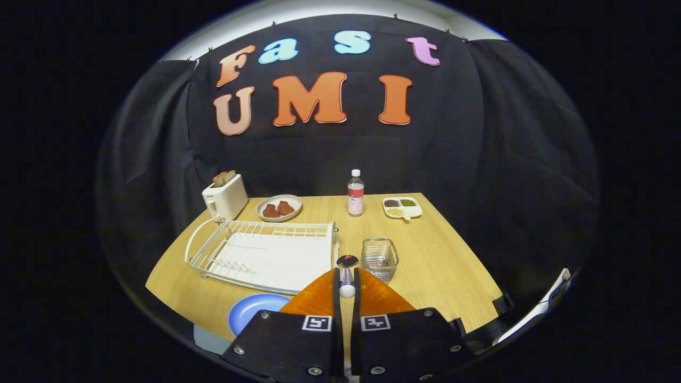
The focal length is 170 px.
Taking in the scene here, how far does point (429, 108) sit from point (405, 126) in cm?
17.3

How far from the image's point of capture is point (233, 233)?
0.493 m

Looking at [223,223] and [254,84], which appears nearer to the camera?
[223,223]

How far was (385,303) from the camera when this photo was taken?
8.0 centimetres

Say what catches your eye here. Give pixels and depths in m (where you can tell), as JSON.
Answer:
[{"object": "blue plate", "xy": [252, 311]}, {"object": "wire basket", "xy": [380, 259]}, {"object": "spoon", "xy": [347, 268]}, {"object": "water bottle", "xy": [355, 194]}, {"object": "toaster", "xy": [226, 197], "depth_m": 0.524}, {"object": "white dish rack", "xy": [266, 254], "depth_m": 0.420}]

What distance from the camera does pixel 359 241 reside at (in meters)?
0.492

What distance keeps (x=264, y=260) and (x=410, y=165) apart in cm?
74.6

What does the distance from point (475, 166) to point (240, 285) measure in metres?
1.136

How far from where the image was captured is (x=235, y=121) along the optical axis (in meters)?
0.655

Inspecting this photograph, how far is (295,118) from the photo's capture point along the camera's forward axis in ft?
2.206

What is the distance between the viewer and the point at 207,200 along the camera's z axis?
489 millimetres

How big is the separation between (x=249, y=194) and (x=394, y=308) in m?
0.949

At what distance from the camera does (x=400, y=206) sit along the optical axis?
625 millimetres

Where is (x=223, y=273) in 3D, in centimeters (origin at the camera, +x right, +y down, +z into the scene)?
(-31.9, 22.8, 33.8)

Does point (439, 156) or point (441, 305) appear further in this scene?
point (439, 156)

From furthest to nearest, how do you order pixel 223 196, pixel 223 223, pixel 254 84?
pixel 254 84, pixel 223 196, pixel 223 223

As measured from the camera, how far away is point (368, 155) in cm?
75.9

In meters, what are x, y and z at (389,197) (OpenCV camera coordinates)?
(0.195, -0.008, 0.739)
